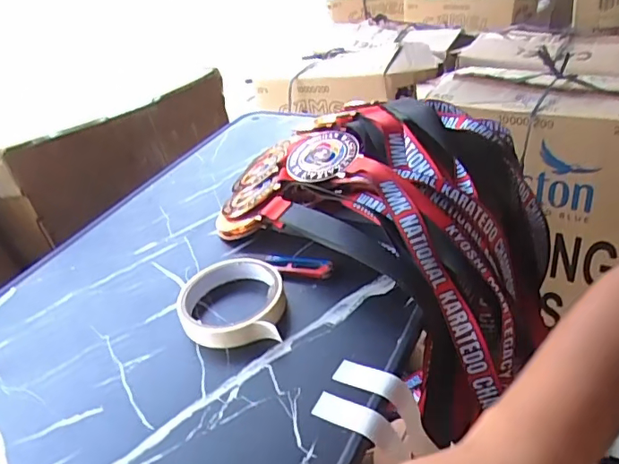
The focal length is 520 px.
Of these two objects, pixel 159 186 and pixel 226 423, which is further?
pixel 159 186

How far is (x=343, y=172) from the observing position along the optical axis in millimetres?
500

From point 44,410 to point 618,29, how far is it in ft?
4.621

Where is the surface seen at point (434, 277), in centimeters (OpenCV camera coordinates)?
(10.2, 3.7, 41.9)

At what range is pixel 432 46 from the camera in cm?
139.8

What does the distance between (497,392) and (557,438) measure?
193 mm

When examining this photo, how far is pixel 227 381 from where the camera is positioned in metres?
0.383

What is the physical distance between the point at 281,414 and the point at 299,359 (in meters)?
0.047

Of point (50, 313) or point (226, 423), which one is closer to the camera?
point (226, 423)

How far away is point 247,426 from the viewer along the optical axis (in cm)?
34.8

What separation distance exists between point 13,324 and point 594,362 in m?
0.471

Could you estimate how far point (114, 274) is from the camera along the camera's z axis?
0.523 meters

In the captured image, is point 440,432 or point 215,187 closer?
point 440,432

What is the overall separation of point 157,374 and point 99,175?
0.518 m

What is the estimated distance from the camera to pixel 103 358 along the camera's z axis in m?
0.422

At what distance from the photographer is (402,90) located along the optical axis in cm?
132.1

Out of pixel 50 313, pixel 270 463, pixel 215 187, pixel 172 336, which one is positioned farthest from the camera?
pixel 215 187

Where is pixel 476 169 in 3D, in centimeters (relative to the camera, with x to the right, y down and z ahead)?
(17.2, -6.4, 52.8)

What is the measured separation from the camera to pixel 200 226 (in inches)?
22.49

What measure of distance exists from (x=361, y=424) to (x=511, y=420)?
114 millimetres

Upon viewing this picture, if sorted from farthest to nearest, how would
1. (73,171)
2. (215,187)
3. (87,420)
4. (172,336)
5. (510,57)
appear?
(510,57), (73,171), (215,187), (172,336), (87,420)

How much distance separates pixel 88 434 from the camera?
14.27 inches

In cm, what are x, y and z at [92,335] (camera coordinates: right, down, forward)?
(-18.6, 8.9, 44.8)
